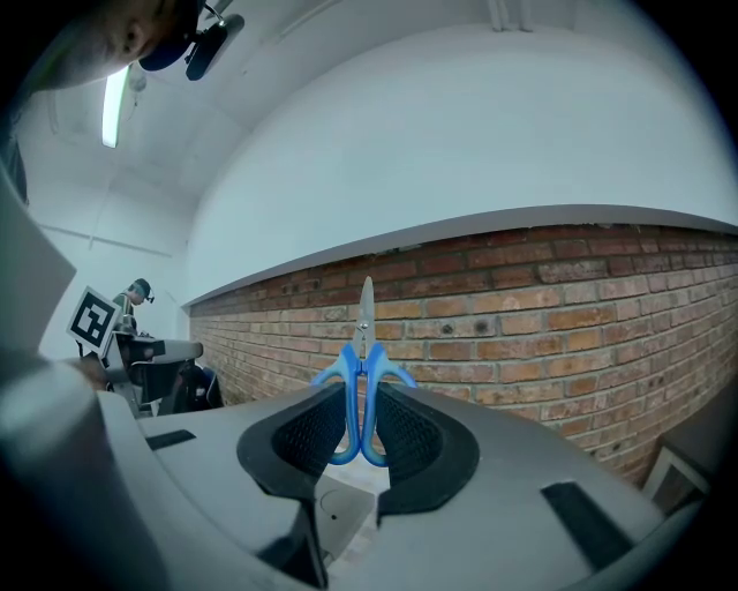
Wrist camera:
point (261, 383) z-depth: 76 cm
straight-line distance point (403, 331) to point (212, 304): 160 cm
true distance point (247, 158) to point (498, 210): 166 cm
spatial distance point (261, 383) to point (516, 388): 103 cm
